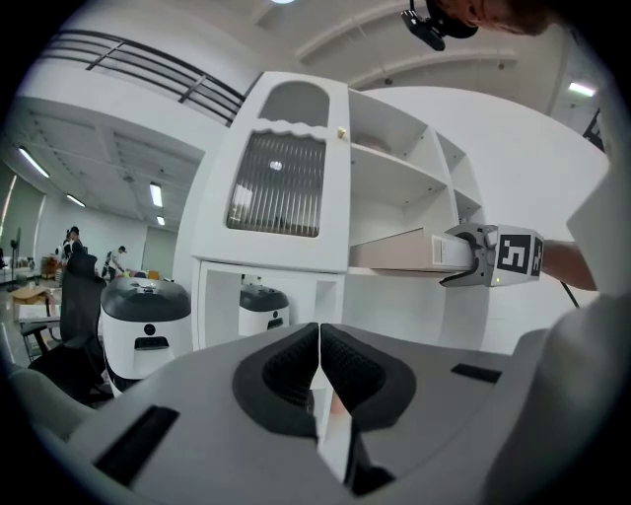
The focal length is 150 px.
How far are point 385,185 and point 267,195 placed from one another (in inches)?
16.31

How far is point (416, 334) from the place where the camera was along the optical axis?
65.8 cm

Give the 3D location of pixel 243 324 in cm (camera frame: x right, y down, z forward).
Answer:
(-51.1, 51.3, 90.2)

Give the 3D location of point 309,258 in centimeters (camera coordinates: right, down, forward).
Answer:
(-1.5, 1.5, 26.7)

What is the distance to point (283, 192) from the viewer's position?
27.9cm

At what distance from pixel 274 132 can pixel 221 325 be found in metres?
0.479

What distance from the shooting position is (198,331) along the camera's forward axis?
227 mm

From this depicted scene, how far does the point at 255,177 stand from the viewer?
27.4 cm

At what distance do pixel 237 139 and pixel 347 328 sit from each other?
404 millimetres

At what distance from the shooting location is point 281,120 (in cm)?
29.0

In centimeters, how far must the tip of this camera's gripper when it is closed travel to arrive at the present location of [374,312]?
65.2

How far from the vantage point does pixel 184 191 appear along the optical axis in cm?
166.7

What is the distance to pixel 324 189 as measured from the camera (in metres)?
0.288

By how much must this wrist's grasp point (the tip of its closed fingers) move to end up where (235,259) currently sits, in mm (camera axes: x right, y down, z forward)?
(-154, -37, 135)

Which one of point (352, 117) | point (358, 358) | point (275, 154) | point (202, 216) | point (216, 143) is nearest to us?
point (358, 358)

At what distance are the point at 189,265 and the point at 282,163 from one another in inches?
59.24

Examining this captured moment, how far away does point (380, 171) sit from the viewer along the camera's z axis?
40.8cm

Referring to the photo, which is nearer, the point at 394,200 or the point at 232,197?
the point at 232,197

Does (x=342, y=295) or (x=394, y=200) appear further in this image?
(x=394, y=200)

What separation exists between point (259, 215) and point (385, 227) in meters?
0.503

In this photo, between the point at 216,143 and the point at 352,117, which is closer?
the point at 352,117

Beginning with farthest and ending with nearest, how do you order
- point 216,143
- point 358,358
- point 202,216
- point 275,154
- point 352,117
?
point 216,143 > point 352,117 > point 275,154 > point 202,216 > point 358,358

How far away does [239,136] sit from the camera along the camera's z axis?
267 mm

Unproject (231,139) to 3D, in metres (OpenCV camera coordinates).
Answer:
(-0.195, -0.252, 0.263)

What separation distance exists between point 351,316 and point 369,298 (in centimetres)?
11.7

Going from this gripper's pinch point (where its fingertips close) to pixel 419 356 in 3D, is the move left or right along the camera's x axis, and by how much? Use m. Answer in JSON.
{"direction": "right", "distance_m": 0.041}

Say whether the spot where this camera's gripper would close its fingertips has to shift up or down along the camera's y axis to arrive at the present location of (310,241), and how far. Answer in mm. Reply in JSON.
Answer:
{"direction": "up", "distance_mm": 71}
